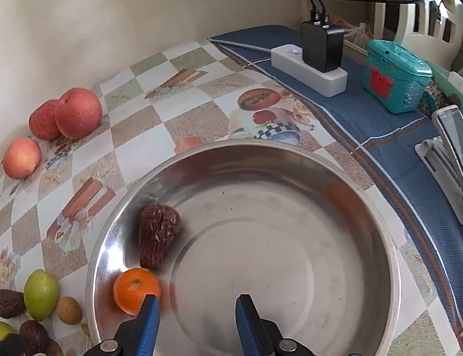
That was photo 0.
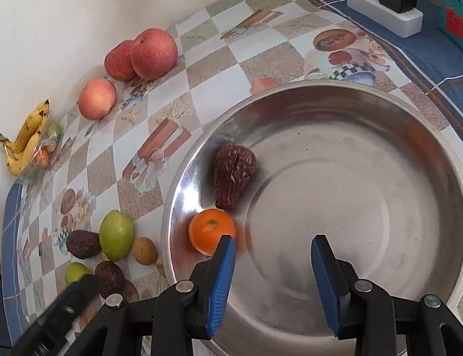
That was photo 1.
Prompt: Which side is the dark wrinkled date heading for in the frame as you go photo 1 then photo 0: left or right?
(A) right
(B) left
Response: B

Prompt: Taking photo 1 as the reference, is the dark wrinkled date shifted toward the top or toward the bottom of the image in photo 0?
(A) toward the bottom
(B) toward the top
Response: A

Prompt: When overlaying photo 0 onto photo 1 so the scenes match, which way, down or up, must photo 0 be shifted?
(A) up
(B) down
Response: A

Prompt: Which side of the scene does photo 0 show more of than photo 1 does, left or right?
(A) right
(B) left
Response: A

